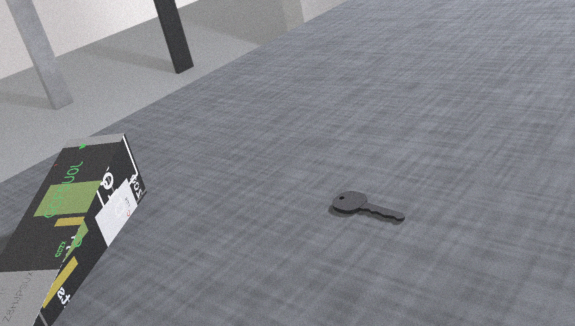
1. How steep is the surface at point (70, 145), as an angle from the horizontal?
around 15 deg
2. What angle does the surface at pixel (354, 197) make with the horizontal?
around 0 deg
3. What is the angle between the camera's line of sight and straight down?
around 62 deg
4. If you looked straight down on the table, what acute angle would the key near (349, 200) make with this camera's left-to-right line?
around 43 deg
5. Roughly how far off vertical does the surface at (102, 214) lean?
around 0 deg
